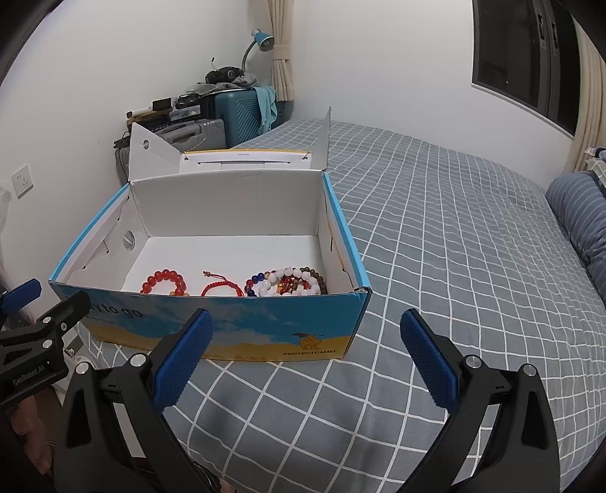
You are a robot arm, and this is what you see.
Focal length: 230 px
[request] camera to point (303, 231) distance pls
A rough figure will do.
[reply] 395 mm.
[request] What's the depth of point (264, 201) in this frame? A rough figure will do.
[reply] 354 mm.
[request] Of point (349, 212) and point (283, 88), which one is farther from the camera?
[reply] Point (283, 88).
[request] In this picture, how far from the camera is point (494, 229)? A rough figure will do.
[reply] 500 mm.
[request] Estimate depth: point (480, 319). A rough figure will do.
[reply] 258 mm.
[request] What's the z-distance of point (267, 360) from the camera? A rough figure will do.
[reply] 221 mm.
